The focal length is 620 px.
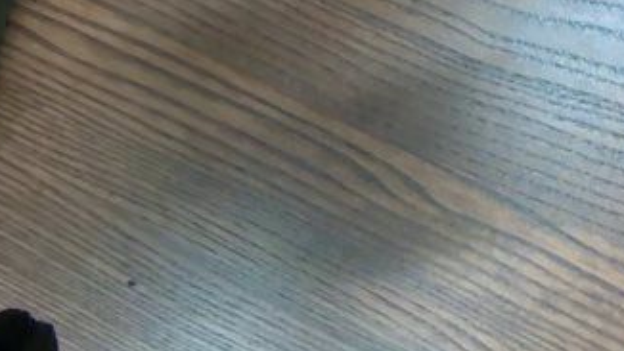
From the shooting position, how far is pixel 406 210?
233 millimetres

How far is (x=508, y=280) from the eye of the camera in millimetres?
234

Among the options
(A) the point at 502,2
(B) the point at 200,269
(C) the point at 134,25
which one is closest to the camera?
(A) the point at 502,2

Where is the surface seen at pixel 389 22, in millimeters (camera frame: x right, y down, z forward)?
(28, -55, 217)

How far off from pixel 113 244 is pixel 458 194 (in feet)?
0.447

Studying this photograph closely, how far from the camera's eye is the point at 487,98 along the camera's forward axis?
0.218 m

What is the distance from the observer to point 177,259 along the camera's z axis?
25.2 centimetres

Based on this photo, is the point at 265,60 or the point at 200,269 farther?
the point at 200,269

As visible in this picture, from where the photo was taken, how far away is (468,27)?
213 mm

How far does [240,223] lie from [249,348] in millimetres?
52

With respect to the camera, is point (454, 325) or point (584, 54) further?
point (454, 325)

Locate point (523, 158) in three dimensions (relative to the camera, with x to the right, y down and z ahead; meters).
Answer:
(0.077, -0.006, 0.222)

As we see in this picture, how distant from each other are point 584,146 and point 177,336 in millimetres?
175

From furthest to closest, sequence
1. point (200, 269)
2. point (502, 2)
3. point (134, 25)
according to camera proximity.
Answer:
point (200, 269)
point (134, 25)
point (502, 2)

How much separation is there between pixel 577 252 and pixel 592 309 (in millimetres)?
24

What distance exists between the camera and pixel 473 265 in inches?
9.24

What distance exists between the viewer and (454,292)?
0.238 m

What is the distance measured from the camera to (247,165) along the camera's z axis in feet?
0.780

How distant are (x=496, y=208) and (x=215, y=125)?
10.9 cm

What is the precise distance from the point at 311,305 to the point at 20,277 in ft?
0.395

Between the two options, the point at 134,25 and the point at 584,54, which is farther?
the point at 134,25

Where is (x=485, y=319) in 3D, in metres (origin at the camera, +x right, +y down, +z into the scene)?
(0.067, 0.055, 0.240)

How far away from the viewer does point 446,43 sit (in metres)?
0.216
